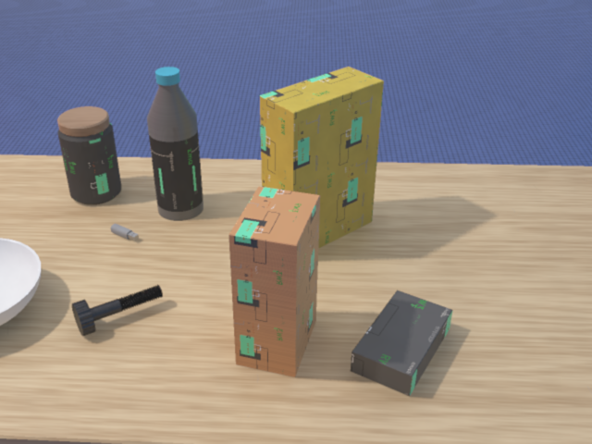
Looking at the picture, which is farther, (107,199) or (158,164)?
(107,199)

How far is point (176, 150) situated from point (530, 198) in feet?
1.670

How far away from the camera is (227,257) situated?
2.904 feet

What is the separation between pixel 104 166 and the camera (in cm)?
95.8

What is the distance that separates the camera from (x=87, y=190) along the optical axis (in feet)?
3.167

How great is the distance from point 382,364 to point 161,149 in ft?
1.328

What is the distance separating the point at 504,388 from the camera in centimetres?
70.8

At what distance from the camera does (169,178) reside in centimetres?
91.7

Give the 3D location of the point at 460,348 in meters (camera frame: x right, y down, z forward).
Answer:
(0.177, 0.136, 0.754)

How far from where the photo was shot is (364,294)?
827 millimetres

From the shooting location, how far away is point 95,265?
86.9 cm

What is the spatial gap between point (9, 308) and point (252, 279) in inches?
10.93

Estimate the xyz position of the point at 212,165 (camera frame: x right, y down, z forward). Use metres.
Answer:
(-0.131, -0.089, 1.086)

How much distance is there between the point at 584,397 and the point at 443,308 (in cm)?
16.1

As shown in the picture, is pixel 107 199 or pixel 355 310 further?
pixel 107 199

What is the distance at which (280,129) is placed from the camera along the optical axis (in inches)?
31.28

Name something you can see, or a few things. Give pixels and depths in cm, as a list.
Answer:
- jar (89,154): 93.6 cm
- box (401,342): 71.8 cm

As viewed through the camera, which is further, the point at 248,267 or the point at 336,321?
the point at 336,321
